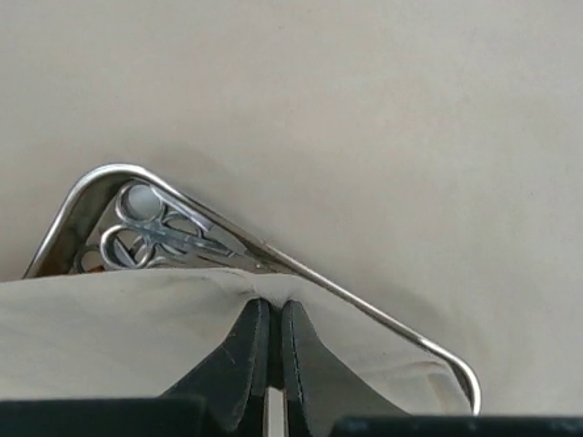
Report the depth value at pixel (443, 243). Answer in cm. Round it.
Roughly 30 cm.
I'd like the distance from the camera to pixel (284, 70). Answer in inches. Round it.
Approximately 11 in.
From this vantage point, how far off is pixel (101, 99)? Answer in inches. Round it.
Approximately 11 in.
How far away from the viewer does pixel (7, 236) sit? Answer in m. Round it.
It's roughly 0.29 m from the lens.
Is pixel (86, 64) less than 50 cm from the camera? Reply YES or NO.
YES.
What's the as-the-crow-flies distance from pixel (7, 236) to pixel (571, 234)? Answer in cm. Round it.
I'd say 33 cm.
